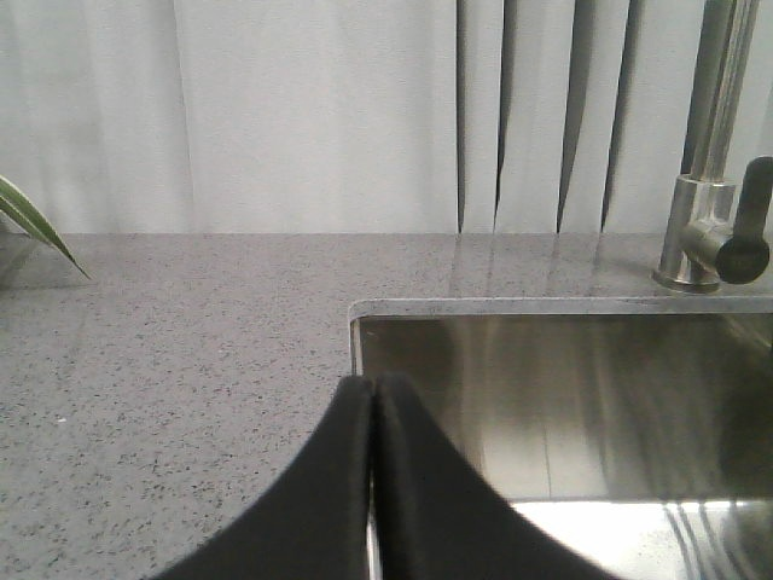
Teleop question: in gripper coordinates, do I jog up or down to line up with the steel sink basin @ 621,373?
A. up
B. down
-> B
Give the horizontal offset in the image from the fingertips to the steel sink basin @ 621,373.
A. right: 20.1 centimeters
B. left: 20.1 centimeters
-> A
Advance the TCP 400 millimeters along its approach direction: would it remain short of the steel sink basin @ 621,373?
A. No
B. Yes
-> A
